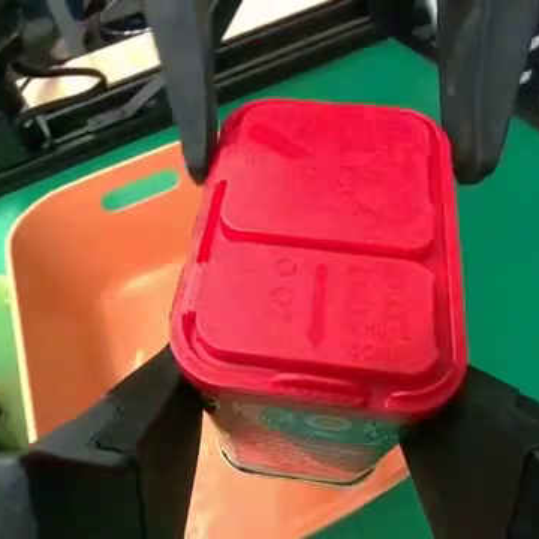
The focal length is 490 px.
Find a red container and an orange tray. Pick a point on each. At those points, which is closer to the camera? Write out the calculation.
Red container: pixel (319, 342), depth ≈ 7.4 cm
Orange tray: pixel (96, 256), depth ≈ 28.9 cm
Compare the depths: 7.4 < 28.9
Closer to the camera: red container
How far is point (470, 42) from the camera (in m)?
0.097
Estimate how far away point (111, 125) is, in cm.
40.3
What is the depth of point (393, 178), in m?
0.088
